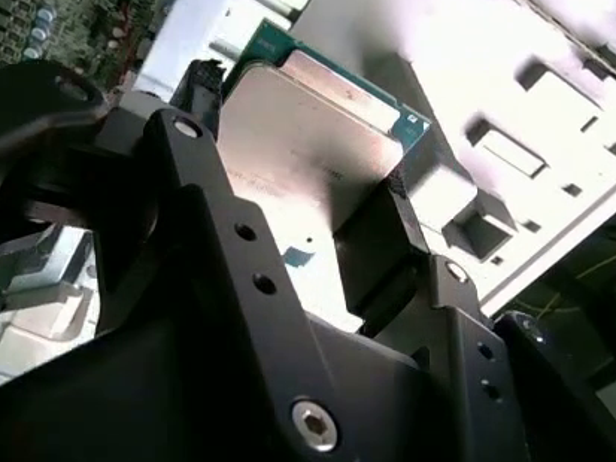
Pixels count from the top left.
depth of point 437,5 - 36.5 centimetres
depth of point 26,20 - 33.4 centimetres
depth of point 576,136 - 42.7 centimetres
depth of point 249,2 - 35.8 centimetres
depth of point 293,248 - 16.3 centimetres
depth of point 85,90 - 10.6 centimetres
